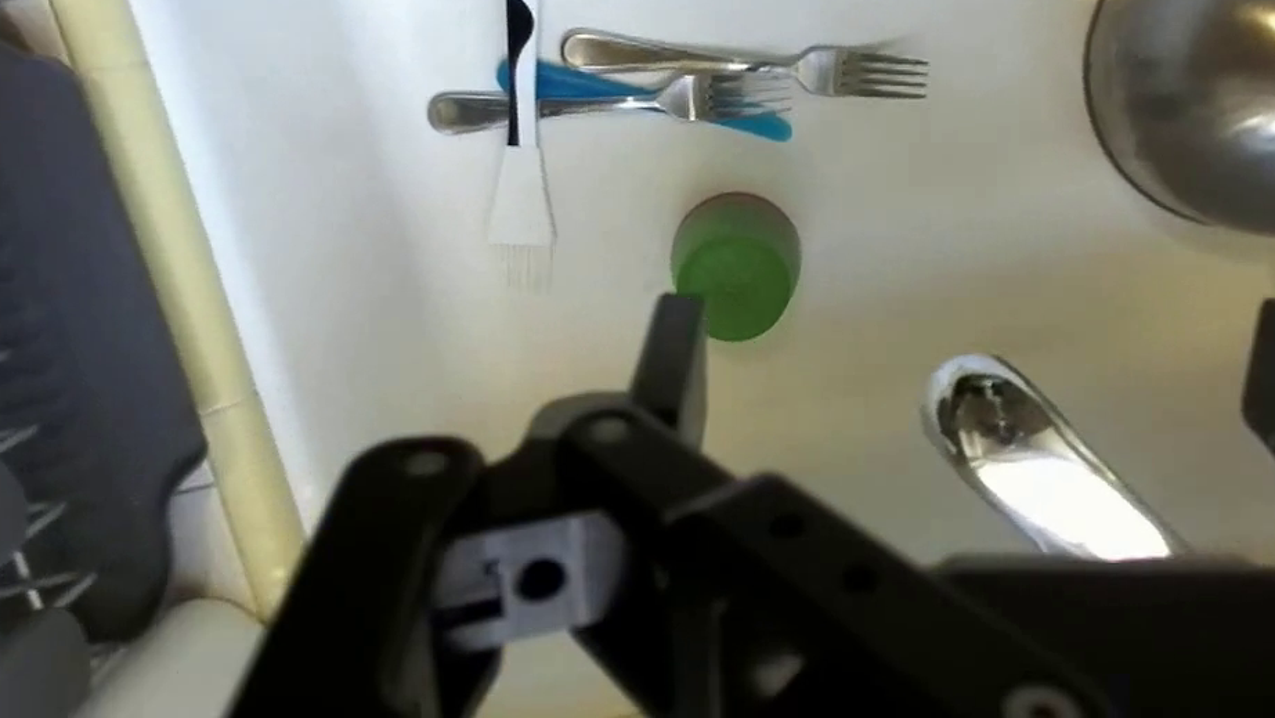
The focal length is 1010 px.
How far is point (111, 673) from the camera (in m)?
0.390
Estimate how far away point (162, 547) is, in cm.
41.9
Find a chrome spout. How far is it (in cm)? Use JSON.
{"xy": [1044, 461], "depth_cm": 24.7}
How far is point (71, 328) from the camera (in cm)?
39.3
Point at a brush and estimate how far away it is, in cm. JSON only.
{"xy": [522, 0], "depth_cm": 57.6}
